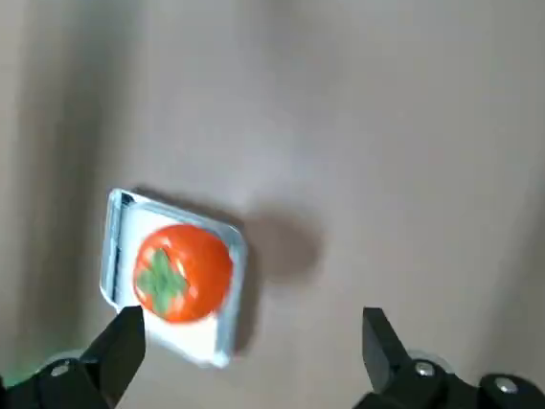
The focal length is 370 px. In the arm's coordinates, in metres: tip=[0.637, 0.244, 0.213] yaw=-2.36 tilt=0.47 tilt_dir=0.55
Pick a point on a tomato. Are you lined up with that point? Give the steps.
Tomato: pixel (180, 272)
Going straight down, the gripper lands at: (369, 236)
Offset right in the image ≈ -0.143 m
Offset up in the image ≈ -0.028 m
Image right, in the arm's axes = (cos(yaw), sin(yaw)) = (cos(-2.36), sin(-2.36)) = (-0.710, -0.704)
Image up, in the arm's axes = (-sin(yaw), cos(yaw)) = (0.704, -0.710)
Move = offset right · image right + offset up · image up = -0.143 · (-0.710, -0.704) + (-0.028) · (0.704, -0.710) = (0.082, 0.121) m
Goal = tip + move = (0.637, 0.244) + (0.082, 0.121) = (0.719, 0.365) m
Distance to move = √(0.082² + 0.121²) = 0.146 m
Lined up (within 0.02 m)? 0.146 ≥ 0.02, so no
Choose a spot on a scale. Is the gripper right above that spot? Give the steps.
Scale: pixel (210, 336)
Going straight down, the gripper lands at: (369, 236)
Offset right in the image ≈ -0.179 m
Offset up in the image ≈ -0.127 m
Image right, in the arm's axes = (cos(yaw), sin(yaw)) = (cos(-2.36), sin(-2.36)) = (-0.710, -0.704)
Image up, in the arm's axes = (-sin(yaw), cos(yaw)) = (0.704, -0.710)
Move = offset right · image right + offset up · image up = -0.179 · (-0.710, -0.704) + (-0.127) · (0.704, -0.710) = (0.038, 0.216) m
Goal = tip + move = (0.637, 0.244) + (0.038, 0.216) = (0.675, 0.460) m
Distance to move = √(0.038² + 0.216²) = 0.219 m
Lined up (within 0.02 m)? 0.219 ≥ 0.02, so no
